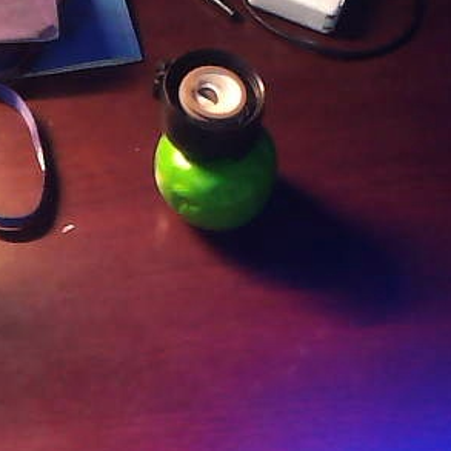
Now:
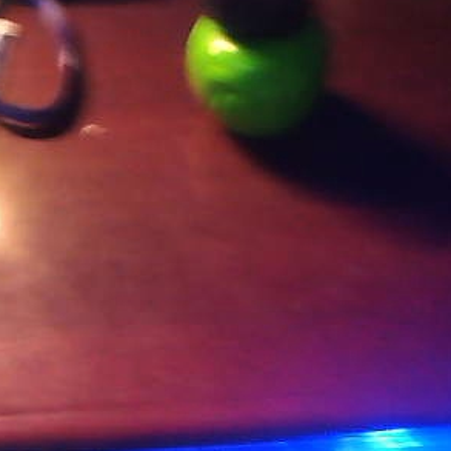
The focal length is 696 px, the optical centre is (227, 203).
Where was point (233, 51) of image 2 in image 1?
[191, 169]
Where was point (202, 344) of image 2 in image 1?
[179, 430]
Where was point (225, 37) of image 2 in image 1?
[184, 158]
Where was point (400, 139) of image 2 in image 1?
[341, 222]
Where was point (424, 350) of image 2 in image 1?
[364, 421]
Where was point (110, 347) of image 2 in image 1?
[101, 439]
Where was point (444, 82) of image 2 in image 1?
[377, 162]
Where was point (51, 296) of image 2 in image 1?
[47, 395]
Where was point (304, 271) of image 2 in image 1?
[262, 356]
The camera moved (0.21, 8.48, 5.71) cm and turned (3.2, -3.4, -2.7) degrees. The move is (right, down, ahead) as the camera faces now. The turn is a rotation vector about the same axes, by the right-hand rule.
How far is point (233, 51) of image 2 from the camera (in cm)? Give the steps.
Same point in image 1: (191, 169)
Lens distortion: small
With the camera's turn undone = (191, 169) rotated by (-3.2, 3.4, 2.7) degrees = (233, 207)
Shift in y = 207 - 51 = 156 px
Pixels from centre = 207 - 203 = 4 px
Depth = (focal length × move down - pixels from centre × move ahead) / shift = (696 × 8.48 - 4 × 5.71) / 156 = (5902.08 - 22.84) / 156 = 5879.24 / 156 = 37.7 cm
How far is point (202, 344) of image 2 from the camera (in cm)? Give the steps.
Same point in image 1: (179, 430)
Lens distortion: small
With the camera's turn undone = (179, 430) rotated by (-3.2, 3.4, 2.7) degrees = (208, 472)
Shift in y = 472 - 344 = 128 px
Pixels from centre = 472 - 203 = 269 px
Depth = (focal length × move down - pixels from centre × move ahead) / shift = (696 × 8.48 - 269 × 5.71) / 128 = (5902.08 - 1535.99) / 128 = 4366.09 / 128 = 34.1 cm
